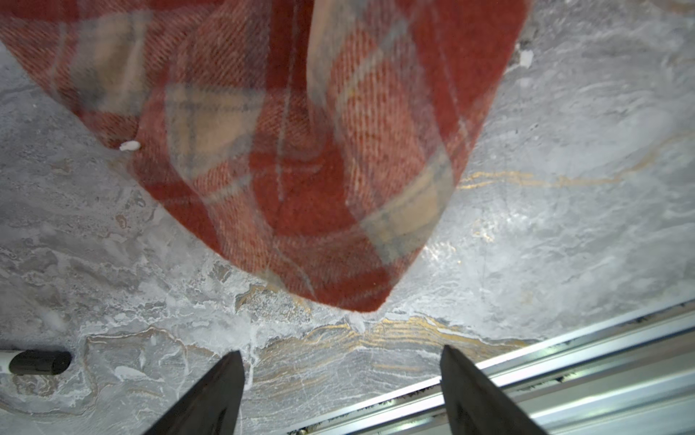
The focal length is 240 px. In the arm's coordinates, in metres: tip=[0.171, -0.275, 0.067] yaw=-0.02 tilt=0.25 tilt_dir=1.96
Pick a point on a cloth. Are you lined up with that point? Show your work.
Cloth: at (302, 114)
Spot straight below the gripper: (350, 286)
Gap right in the image ~ -0.021 m
Gap up in the image ~ 0.090 m
Image right, in the arm's axes = (cos(yaw), sin(yaw)) = (cos(-0.02), sin(-0.02)) = (1.000, -0.020)
Image up, in the arm's axes = (-sin(yaw), cos(yaw)) = (0.020, 1.000)
Move = gap right * image right + gap up * image up = -0.021 * (1.000, -0.020) + 0.090 * (0.020, 1.000) = (-0.019, 0.090) m
New position = tip + move = (0.171, -0.275) + (-0.019, 0.090) = (0.152, -0.185) m
Distance to move = sqrt((-0.019)**2 + 0.090**2) = 0.092 m
Lined up (within 0.02 m)? 0.092 >= 0.02, so no
